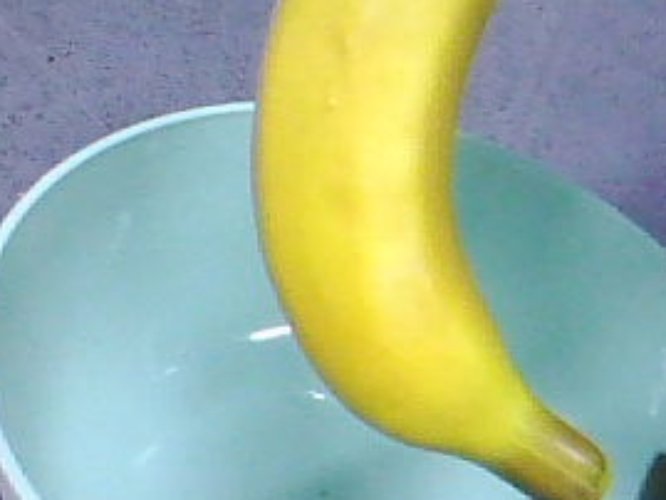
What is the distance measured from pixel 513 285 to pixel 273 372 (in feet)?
0.263

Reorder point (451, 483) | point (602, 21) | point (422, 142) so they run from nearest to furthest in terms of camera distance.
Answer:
point (422, 142) → point (451, 483) → point (602, 21)

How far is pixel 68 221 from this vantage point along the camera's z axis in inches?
12.51

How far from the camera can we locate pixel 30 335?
0.993 ft

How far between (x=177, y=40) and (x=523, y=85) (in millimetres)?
168

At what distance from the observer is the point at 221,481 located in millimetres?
356

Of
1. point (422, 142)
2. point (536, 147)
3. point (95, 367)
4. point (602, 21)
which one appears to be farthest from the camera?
point (602, 21)

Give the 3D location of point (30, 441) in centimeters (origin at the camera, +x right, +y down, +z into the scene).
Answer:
(-7.5, 4.7, 29.6)

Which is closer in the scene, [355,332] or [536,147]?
[355,332]

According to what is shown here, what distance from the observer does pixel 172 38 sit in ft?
1.842

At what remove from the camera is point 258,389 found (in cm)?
38.1

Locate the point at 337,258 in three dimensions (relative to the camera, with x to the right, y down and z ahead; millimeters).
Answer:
(1, 2, 232)

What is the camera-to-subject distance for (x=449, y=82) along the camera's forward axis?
23.1 centimetres

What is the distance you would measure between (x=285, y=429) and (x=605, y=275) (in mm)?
107

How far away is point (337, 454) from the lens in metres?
0.373

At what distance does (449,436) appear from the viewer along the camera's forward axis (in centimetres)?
23.8

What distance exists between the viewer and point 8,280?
289mm

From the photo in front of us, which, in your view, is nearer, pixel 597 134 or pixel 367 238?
pixel 367 238

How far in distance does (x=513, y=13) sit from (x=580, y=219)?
1.036 ft

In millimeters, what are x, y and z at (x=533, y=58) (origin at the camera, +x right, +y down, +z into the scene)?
(100, -95, 616)

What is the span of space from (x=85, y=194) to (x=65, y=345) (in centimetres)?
4.1

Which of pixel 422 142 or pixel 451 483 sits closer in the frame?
pixel 422 142

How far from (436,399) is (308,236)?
0.132 feet
